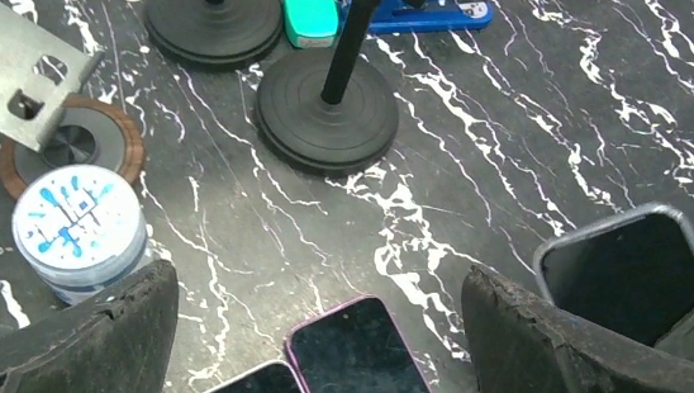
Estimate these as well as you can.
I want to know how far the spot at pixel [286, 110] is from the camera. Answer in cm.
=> 40.5 centimetres.
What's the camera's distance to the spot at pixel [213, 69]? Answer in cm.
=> 42.7 centimetres.
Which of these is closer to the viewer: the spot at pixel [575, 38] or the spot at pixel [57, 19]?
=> The spot at pixel [57, 19].
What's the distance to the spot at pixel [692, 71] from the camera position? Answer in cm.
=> 54.7 centimetres.
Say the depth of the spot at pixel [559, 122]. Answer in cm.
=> 48.1 centimetres.
